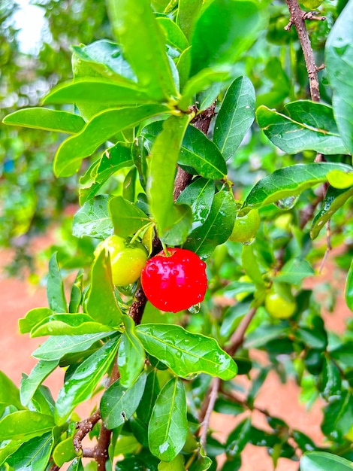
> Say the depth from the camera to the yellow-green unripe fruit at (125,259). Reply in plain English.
21.2 centimetres.
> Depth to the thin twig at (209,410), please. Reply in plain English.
29.1 centimetres or so.
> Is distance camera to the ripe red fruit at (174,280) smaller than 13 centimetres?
No.
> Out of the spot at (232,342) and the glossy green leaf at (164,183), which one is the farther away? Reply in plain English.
The spot at (232,342) is farther.
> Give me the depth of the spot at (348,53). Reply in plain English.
Close to 18.5 centimetres.
